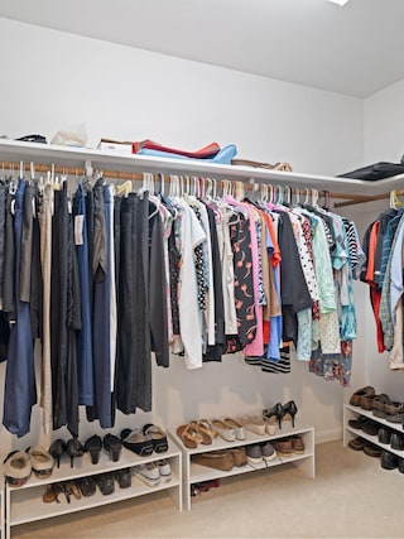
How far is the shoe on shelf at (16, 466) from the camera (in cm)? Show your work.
Edges: (17, 450), (17, 486)
Real size across the view ≈ 16.9 cm
Size in the image = 486 − 450 = 36 px
Focal length ≈ 360 px
Depth = focal length × real size ÷ size in the image = 360 × 16.9 ÷ 36 = 169.0 cm
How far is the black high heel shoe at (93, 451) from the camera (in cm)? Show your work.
Edges: (94, 434), (94, 464)
Real size across the view ≈ 15.5 cm
Size in the image = 464 − 434 = 30 px
Depth = focal length × real size ÷ size in the image = 360 × 15.5 ÷ 30 = 186.0 cm
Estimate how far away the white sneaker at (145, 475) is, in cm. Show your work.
Edges: (134, 474), (159, 474)
Real size across the view ≈ 13.5 cm
Size in the image = 159 − 134 = 25 px
Depth = focal length × real size ÷ size in the image = 360 × 13.5 ÷ 25 = 194.4 cm
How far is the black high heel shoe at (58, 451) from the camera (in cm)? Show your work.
Edges: (62, 439), (55, 466)
Real size across the view ≈ 14.4 cm
Size in the image = √((62 − 55)² + (466 − 439)²) = 28 px
Depth = focal length × real size ÷ size in the image = 360 × 14.4 ÷ 28 = 185.1 cm
